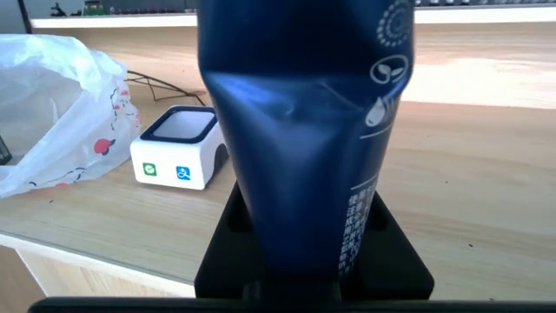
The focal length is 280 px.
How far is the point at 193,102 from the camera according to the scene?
64.3cm

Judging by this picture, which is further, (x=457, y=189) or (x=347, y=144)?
(x=457, y=189)

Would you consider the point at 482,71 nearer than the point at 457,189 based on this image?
No

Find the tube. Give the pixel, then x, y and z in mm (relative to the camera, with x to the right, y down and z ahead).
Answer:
(295, 113), at (3, -7, 48)

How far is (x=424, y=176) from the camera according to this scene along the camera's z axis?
0.337m

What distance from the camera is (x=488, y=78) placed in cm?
50.8

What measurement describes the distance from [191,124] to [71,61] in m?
0.252

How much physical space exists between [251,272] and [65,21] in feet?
3.067

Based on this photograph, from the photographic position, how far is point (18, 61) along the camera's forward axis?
439 millimetres

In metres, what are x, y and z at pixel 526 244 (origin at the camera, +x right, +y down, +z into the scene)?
(0.214, 0.076, 0.247)

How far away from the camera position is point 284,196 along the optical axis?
0.058 m

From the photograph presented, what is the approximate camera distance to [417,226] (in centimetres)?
27.0

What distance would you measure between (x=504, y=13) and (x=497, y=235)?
362 millimetres

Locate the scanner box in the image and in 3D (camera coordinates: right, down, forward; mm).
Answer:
(178, 156), at (-113, 0, 323)

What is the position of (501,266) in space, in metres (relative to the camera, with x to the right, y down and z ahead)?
(0.180, 0.088, 0.230)

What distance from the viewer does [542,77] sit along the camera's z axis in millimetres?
481

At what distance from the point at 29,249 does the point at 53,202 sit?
70mm

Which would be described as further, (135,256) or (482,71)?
(482,71)

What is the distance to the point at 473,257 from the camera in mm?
238
